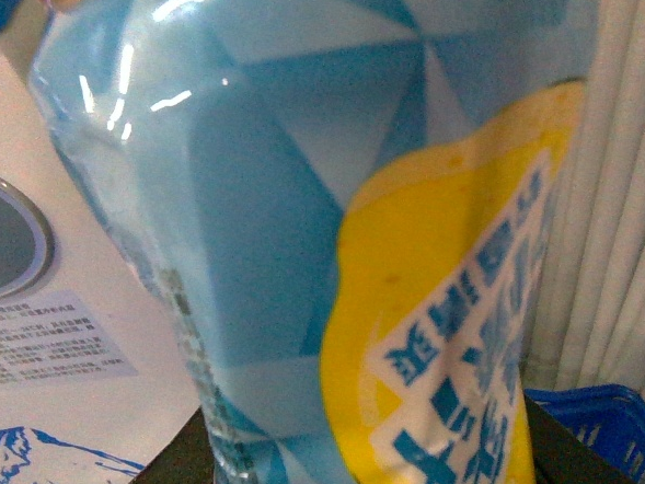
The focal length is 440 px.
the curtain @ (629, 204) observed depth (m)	0.384
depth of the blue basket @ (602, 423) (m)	0.534
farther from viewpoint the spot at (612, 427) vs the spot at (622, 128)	spot at (612, 427)
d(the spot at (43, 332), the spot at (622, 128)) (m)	0.448
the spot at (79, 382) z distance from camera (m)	0.254
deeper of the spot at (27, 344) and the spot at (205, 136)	spot at (27, 344)
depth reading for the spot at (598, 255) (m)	0.444
